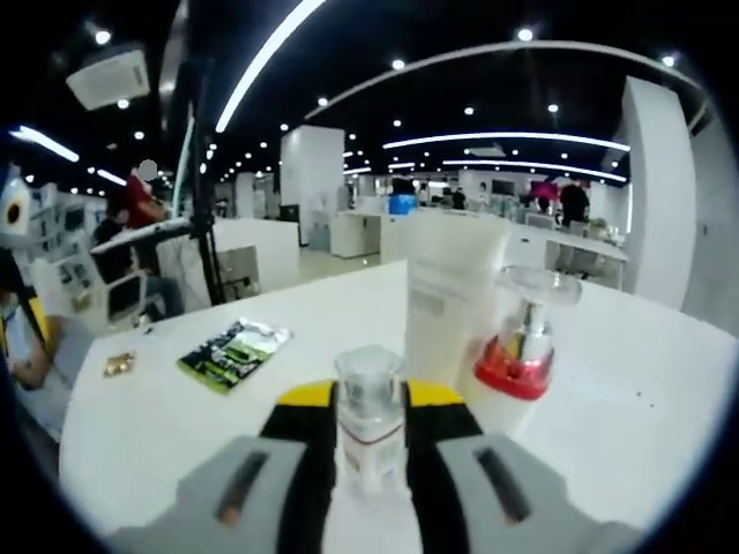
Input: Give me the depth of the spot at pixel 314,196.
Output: Estimated at 431.3 centimeters.
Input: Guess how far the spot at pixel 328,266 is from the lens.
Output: About 336.2 centimeters.
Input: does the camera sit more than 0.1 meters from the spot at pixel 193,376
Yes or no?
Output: Yes.
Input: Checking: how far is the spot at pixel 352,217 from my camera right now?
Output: The spot at pixel 352,217 sits about 365.6 centimeters away.
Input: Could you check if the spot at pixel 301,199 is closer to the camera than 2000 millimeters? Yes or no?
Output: No.
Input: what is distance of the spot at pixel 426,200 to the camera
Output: Its depth is about 571.4 centimeters.
